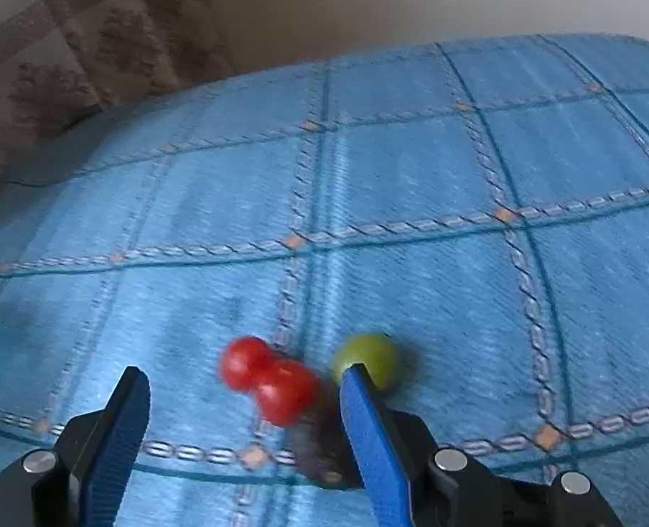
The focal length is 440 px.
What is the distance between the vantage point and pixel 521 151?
10.81 inches

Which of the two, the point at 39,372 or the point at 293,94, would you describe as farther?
the point at 293,94

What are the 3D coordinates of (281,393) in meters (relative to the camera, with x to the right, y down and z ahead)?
(-0.017, 0.052, 0.173)

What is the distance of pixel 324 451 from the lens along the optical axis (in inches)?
6.01

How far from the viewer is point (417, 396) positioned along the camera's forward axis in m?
0.184

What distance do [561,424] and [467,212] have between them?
5.23 inches

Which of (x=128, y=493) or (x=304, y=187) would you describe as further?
(x=304, y=187)

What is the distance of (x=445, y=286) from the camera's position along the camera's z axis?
220 mm

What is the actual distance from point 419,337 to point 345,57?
0.358 meters

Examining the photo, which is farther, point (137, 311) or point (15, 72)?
point (15, 72)

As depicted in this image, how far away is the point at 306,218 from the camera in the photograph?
0.272 meters

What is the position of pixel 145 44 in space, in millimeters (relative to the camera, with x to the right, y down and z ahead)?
(-300, -388, 662)

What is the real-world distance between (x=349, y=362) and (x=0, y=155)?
0.480m

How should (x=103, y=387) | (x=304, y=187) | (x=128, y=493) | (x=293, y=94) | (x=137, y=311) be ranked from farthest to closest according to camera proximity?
1. (x=293, y=94)
2. (x=304, y=187)
3. (x=137, y=311)
4. (x=103, y=387)
5. (x=128, y=493)

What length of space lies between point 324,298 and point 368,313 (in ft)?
0.086

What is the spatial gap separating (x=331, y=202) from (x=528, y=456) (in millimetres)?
187

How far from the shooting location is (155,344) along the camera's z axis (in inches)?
8.86

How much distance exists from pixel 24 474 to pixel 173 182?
291 mm

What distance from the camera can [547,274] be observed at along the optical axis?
209mm

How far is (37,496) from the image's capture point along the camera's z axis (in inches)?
2.24

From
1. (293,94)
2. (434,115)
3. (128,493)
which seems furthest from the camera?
(293,94)

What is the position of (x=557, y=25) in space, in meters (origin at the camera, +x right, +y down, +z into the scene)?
(0.614, -0.580, 0.884)

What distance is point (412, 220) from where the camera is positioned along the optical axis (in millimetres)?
254
